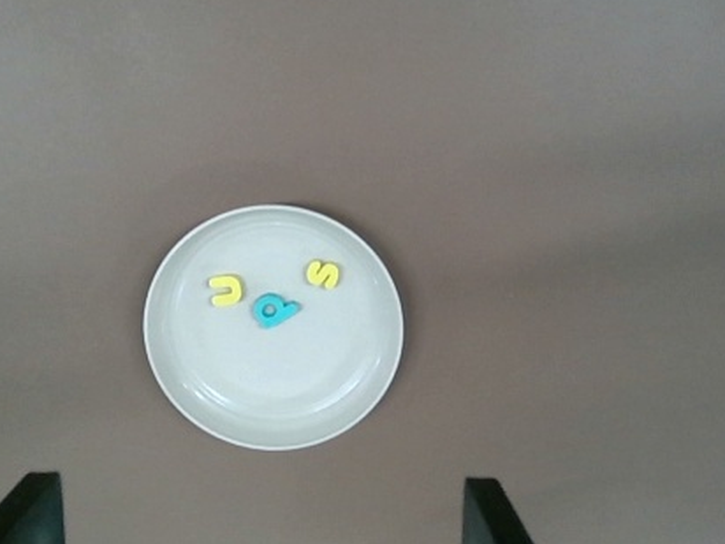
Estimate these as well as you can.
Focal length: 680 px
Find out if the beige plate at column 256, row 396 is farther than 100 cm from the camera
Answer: no
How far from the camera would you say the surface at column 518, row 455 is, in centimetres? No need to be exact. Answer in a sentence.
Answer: Along the camera's viewing axis, the surface at column 518, row 455 is 58 cm out.
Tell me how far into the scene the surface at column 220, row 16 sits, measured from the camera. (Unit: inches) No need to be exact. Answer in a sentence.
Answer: The depth of the surface at column 220, row 16 is 19 in.
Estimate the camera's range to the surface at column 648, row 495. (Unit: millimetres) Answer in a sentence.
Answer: Measured from the camera, the surface at column 648, row 495 is 600 mm away.
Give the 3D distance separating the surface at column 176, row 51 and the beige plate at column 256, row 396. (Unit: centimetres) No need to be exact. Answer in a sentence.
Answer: A straight line from the surface at column 176, row 51 to the beige plate at column 256, row 396 would be 28 cm long.
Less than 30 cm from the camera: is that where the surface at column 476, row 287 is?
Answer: no
